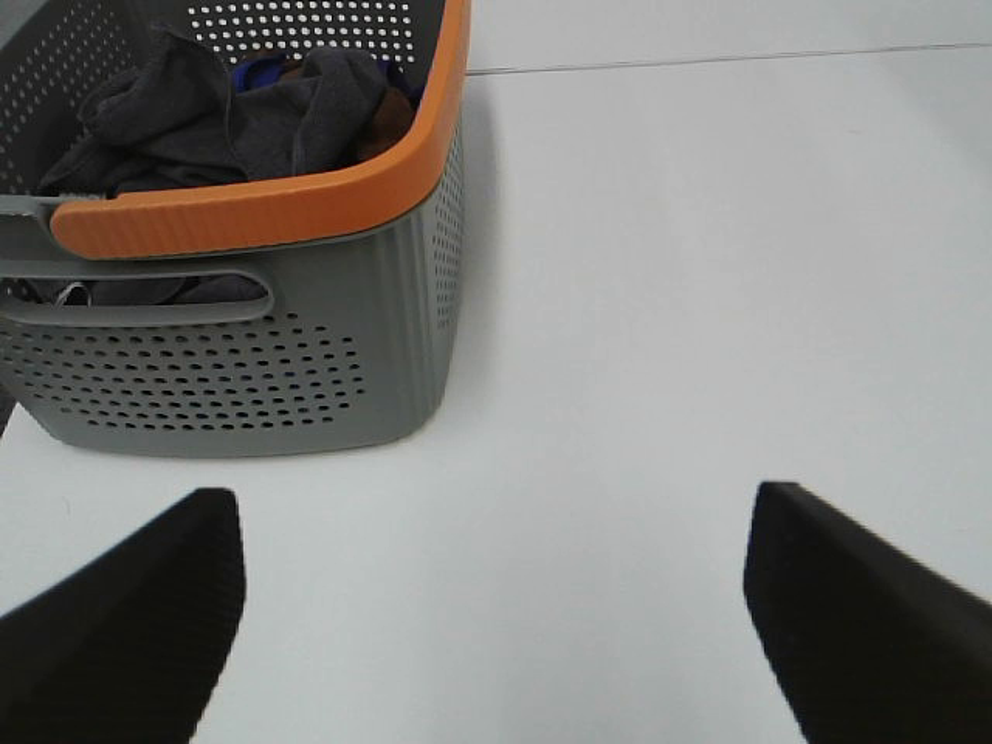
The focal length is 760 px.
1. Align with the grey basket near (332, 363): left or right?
Left
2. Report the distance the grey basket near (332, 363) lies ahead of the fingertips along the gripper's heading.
239 mm
